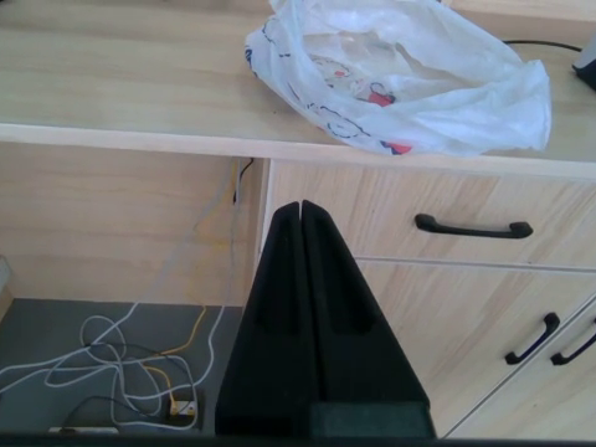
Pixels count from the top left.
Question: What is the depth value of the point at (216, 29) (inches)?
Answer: 21.5 inches

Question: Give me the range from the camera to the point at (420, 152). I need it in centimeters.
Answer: 34.6 centimeters

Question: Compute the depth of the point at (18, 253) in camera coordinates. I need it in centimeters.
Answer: 106.2 centimeters

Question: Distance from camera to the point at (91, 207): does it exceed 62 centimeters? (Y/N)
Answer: Y

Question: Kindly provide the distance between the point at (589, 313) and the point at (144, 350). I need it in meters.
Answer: 1.017 meters

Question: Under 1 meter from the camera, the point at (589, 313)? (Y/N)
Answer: Y

